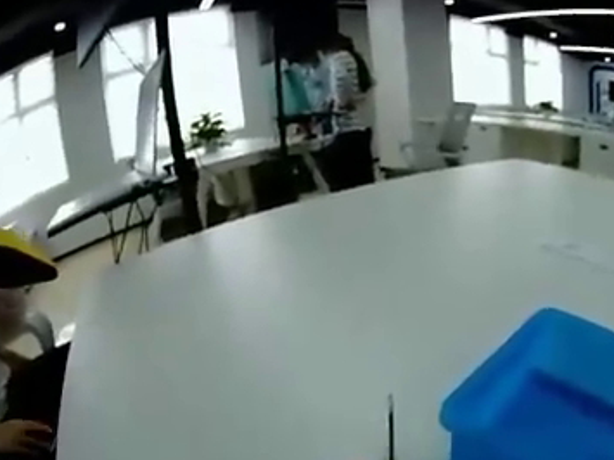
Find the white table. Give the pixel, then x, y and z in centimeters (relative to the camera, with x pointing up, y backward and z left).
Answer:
[263,320], at (-8.4, -33.9, 4.3)

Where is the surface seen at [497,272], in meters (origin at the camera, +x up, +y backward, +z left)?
(-0.041, -0.350, -0.201)

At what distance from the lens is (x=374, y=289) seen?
358 mm

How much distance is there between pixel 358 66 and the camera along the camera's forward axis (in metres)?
1.965

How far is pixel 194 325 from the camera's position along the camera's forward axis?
351mm

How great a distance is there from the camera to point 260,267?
46.2 cm

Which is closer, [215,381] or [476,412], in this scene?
[476,412]

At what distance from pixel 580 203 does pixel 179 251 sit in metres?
0.717

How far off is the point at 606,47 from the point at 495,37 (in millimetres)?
1994

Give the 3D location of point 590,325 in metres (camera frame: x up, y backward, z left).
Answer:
(-0.053, -0.166, -0.169)

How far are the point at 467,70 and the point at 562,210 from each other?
15.858ft

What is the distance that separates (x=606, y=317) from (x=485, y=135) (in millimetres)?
2854

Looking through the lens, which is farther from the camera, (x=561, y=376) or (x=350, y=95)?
(x=350, y=95)

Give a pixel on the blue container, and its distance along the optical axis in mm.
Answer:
[607,441], 131 mm

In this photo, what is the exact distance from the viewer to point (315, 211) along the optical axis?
653 mm

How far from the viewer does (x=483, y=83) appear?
457.2cm

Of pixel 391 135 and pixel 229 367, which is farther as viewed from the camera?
pixel 391 135

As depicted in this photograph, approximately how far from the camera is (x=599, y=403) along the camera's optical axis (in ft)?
0.507

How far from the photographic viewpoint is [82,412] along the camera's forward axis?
0.809ft
